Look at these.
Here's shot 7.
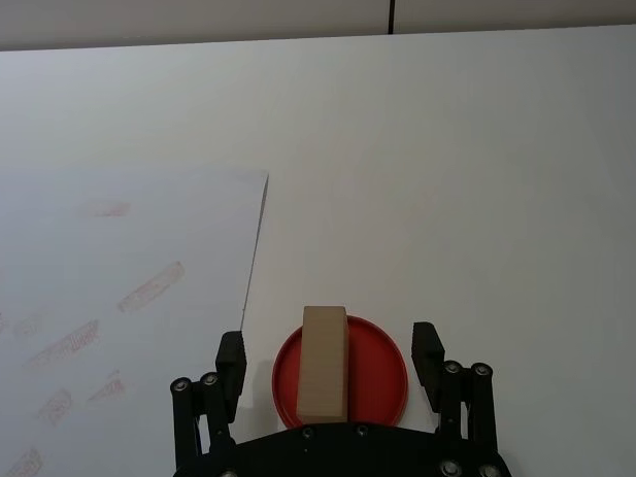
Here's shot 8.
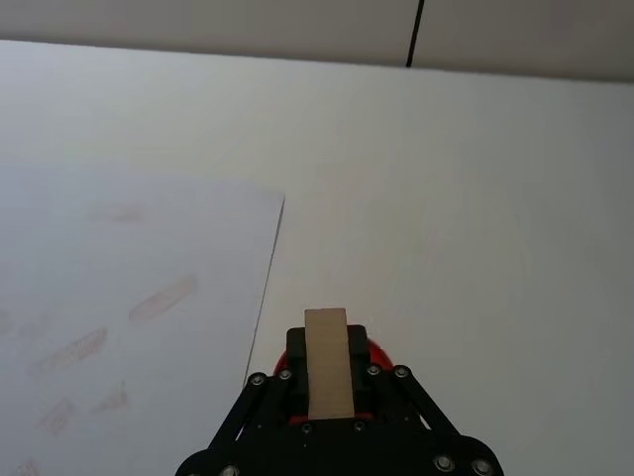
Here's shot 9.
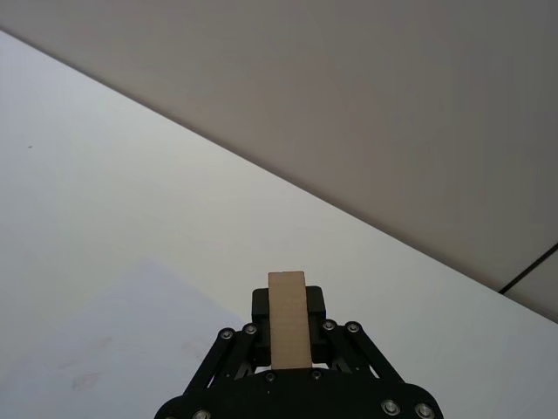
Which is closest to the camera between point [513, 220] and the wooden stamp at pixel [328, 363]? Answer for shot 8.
The wooden stamp at pixel [328, 363].
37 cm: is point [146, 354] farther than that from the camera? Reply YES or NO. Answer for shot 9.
NO.
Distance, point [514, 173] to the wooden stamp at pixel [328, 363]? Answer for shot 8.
23.2 cm.
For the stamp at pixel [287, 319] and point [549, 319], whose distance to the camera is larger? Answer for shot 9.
Point [549, 319].
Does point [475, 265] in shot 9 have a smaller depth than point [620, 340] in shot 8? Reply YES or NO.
NO.
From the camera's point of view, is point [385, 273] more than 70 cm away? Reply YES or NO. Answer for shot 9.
NO.
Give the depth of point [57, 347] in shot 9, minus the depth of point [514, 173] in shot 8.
-4.9 cm.
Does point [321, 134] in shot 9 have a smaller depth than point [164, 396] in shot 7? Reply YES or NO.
NO.
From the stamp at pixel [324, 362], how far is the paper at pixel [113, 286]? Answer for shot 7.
14.9 cm.
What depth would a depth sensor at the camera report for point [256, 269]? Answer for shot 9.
31.8 cm.
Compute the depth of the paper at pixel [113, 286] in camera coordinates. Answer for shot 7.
24.4 cm.
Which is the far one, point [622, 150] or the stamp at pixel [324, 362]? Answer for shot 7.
Point [622, 150].
